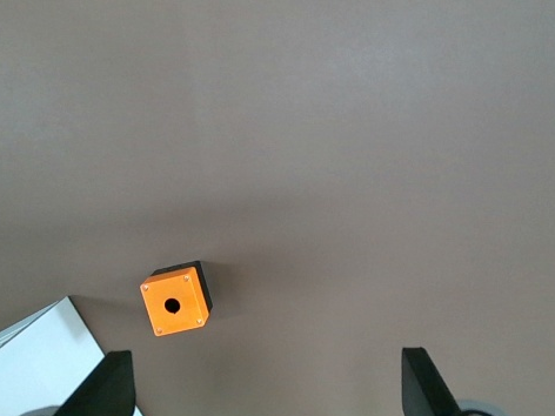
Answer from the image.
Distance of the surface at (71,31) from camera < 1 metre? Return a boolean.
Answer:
true
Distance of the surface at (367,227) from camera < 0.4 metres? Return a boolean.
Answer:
false
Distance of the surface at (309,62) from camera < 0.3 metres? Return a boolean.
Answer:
false
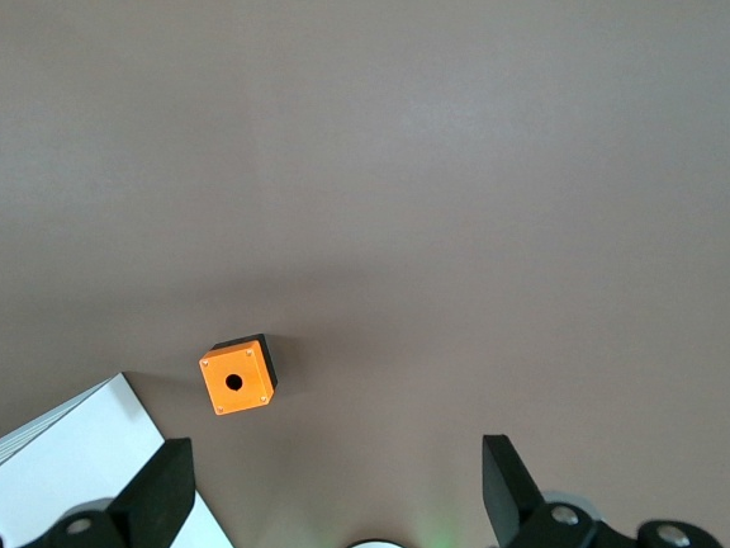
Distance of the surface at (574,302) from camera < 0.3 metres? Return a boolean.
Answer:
false
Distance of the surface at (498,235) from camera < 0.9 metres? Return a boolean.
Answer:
true
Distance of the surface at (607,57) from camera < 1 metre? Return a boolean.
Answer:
true
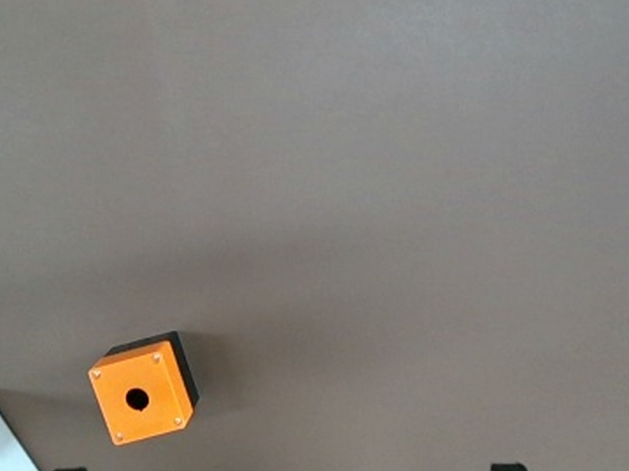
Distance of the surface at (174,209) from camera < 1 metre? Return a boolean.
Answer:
true
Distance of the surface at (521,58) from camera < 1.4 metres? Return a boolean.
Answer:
true
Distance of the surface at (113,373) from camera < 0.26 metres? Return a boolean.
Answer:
false
